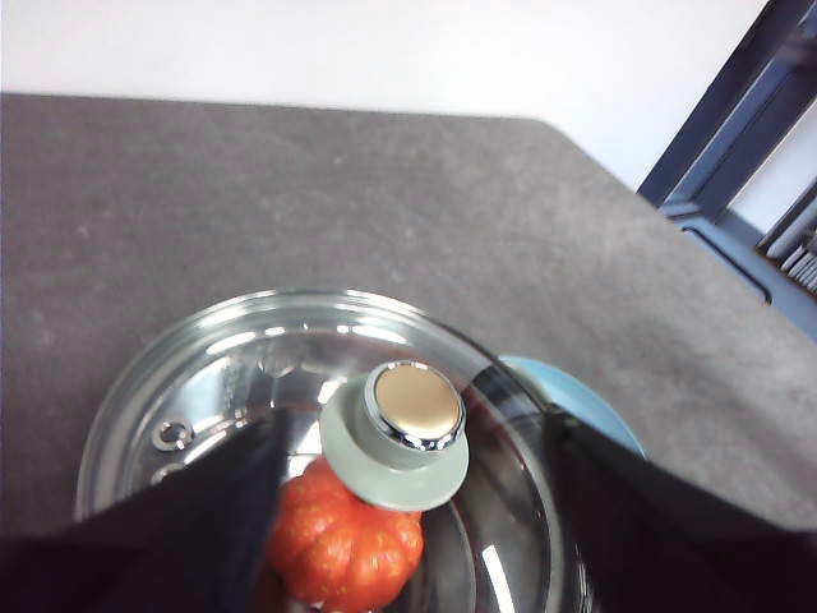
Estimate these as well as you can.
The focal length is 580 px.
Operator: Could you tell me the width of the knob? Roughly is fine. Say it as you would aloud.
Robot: six centimetres
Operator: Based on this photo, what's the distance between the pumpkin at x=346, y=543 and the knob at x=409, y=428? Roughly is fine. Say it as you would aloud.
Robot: nine centimetres
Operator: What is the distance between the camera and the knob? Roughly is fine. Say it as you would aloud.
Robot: twenty-three centimetres
